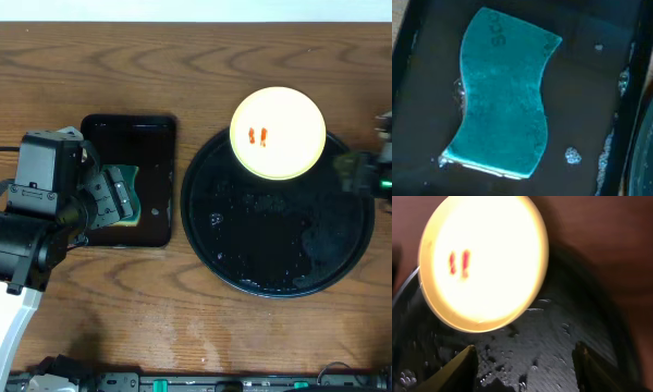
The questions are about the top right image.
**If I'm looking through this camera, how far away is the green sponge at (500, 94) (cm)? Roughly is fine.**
30 cm

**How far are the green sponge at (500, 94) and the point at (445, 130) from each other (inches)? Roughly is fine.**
2 in

